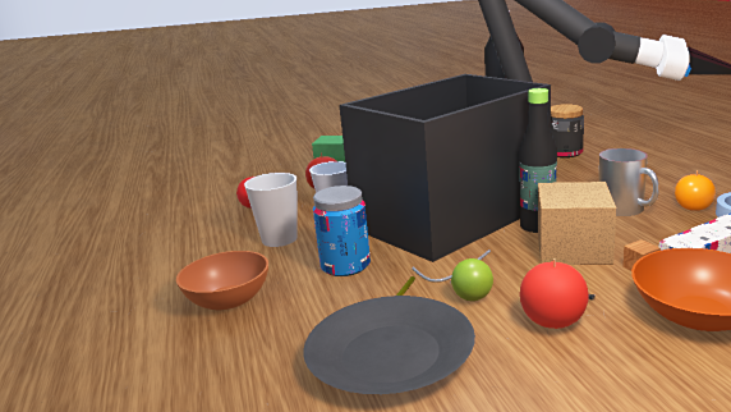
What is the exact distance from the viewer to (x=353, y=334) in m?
0.810

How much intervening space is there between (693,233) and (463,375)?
0.434 m

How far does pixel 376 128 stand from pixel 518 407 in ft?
1.603

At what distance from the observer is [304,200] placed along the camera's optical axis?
1286 millimetres

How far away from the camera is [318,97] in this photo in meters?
2.183

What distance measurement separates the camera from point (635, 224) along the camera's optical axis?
1032mm

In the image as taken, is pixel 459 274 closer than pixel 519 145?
Yes

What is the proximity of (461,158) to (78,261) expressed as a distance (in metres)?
0.652

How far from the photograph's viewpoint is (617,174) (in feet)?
3.424

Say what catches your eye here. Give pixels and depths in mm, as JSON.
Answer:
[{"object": "ball", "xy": [472, 279], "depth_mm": 833}, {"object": "jar", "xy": [341, 230], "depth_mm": 936}, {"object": "bowl", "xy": [706, 288], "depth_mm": 810}]

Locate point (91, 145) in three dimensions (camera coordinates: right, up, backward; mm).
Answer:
(-736, 165, -1835)

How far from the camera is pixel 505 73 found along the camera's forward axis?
1.236m

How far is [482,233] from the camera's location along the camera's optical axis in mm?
1042

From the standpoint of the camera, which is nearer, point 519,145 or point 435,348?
point 435,348

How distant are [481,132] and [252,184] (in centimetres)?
39.3

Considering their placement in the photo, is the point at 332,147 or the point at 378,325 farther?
the point at 332,147

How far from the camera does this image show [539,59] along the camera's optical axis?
255.1 cm

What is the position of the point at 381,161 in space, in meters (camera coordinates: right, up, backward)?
(0.025, 0.069, -1.007)
